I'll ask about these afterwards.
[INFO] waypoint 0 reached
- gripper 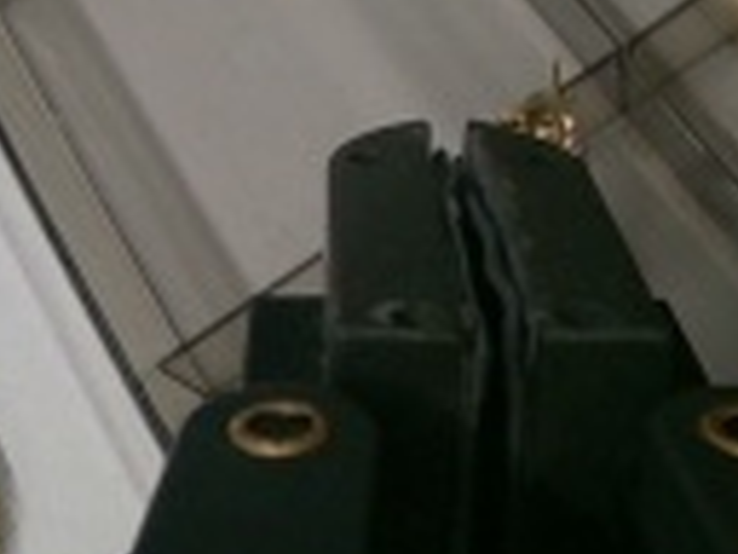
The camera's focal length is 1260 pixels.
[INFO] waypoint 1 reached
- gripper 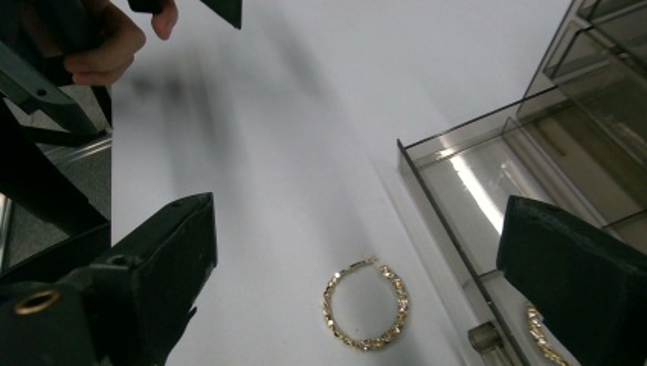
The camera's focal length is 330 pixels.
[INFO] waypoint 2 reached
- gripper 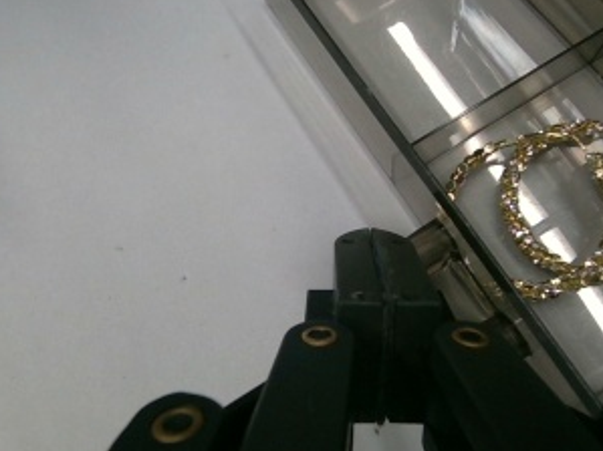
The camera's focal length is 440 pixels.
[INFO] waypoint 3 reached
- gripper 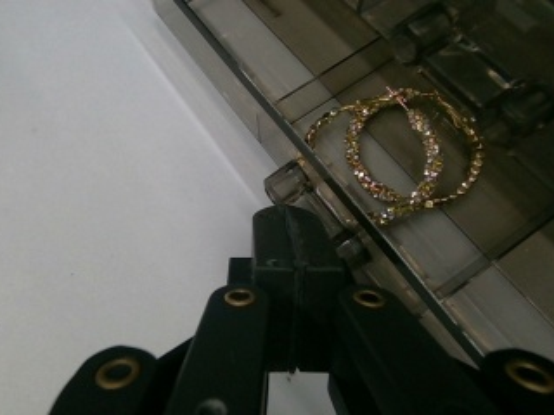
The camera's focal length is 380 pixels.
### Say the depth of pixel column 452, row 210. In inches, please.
4.9

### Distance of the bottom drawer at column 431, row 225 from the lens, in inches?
4.9

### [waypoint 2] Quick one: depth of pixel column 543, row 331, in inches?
3.6

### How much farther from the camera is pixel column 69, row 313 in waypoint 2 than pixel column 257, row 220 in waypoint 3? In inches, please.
1.4

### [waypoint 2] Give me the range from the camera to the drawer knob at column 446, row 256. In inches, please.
3.7

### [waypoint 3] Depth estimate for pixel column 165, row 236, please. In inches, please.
4.9

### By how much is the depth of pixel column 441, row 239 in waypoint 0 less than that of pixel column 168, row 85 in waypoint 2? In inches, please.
2.4

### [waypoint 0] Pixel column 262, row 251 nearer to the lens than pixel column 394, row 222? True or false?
false

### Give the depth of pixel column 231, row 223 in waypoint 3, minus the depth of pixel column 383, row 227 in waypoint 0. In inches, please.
1.5

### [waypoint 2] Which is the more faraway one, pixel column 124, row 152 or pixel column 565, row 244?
pixel column 124, row 152

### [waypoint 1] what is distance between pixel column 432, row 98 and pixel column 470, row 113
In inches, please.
1.1

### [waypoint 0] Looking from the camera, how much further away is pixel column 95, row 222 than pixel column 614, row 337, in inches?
3.9

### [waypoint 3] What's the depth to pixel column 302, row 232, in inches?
3.3

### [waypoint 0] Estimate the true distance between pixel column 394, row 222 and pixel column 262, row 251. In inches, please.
3.2

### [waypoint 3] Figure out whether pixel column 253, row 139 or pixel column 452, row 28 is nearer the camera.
pixel column 452, row 28

